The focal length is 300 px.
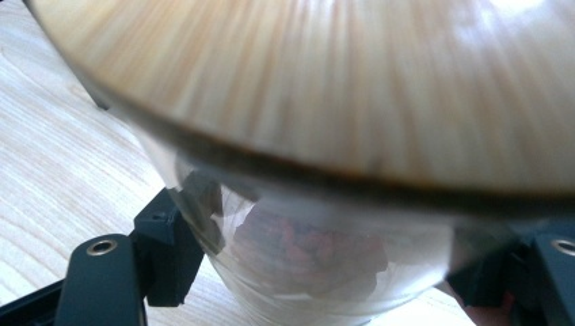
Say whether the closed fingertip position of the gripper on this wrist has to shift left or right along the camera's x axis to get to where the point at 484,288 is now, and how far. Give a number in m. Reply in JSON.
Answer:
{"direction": "right", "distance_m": 0.038}

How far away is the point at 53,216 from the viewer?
0.182m

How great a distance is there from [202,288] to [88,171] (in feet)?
0.377

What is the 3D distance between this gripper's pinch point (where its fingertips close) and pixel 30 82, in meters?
0.269

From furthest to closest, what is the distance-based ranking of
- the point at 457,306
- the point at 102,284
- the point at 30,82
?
the point at 30,82, the point at 457,306, the point at 102,284

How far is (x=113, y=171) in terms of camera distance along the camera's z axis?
20.1 centimetres

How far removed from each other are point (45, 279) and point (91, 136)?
0.330 ft

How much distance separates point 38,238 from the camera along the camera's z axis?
174 millimetres

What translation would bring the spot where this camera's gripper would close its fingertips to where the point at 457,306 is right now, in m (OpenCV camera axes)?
(0.086, 0.074, 0.051)

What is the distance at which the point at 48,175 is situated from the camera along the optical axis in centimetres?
19.7

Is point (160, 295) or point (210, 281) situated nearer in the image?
point (160, 295)

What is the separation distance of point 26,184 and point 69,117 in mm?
59

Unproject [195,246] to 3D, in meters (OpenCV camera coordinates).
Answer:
(-0.025, 0.023, 0.080)

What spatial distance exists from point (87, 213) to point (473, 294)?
0.669 ft

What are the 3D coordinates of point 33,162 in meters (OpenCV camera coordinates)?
(-0.175, 0.000, 0.202)

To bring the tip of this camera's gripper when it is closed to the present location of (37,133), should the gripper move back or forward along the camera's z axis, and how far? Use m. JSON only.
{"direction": "forward", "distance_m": 0.103}

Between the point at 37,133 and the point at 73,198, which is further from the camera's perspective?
the point at 37,133

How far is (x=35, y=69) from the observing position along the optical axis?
0.253 m

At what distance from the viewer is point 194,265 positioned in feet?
0.262

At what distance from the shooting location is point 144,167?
0.203m

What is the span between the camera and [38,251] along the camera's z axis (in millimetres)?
169

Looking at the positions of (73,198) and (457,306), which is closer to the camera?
(457,306)

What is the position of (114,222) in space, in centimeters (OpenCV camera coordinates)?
(-10.7, 3.7, 18.1)

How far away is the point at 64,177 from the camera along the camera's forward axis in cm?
19.7

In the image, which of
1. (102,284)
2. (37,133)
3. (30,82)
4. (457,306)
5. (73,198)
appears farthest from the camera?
(30,82)

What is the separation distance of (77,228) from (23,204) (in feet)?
0.139
